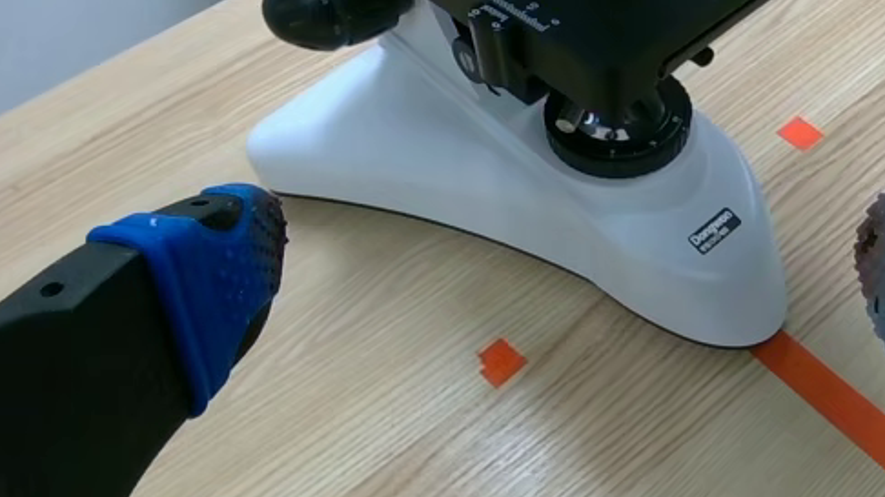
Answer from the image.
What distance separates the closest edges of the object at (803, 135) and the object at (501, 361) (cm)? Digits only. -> 19.6
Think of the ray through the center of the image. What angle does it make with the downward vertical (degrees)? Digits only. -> 37
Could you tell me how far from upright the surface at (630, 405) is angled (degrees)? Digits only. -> 90
